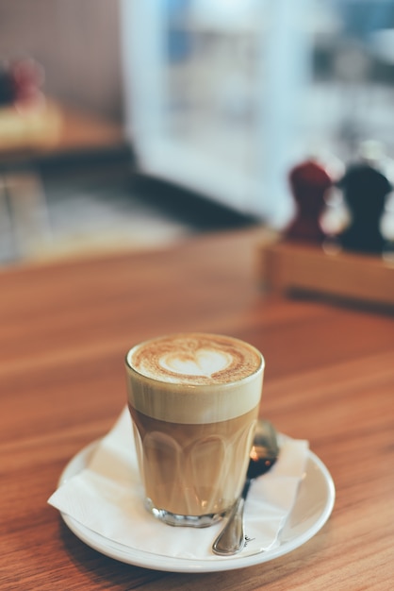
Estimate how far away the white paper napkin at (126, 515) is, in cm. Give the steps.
Edges: (62, 481), (286, 520)
Real size ≈ 17.5 cm
Size in the image = √((286 − 62)² + (520 − 481)²) = 227 px
Focal length ≈ 640 px
Depth = focal length × real size ÷ size in the image = 640 × 17.5 ÷ 227 = 49.3 cm
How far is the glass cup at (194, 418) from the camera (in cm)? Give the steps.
Edges: (194, 332), (194, 526)
Real size ≈ 14.6 cm
Size in the image = 526 − 332 = 194 px
Depth = focal length × real size ÷ size in the image = 640 × 14.6 ÷ 194 = 48.2 cm
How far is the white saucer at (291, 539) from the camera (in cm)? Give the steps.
Edges: (59, 483), (335, 496)
Real size ≈ 19.7 cm
Size in the image = √((335 − 59)² + (496 − 483)²) = 276 px
Depth = focal length × real size ÷ size in the image = 640 × 19.7 ÷ 276 = 45.7 cm
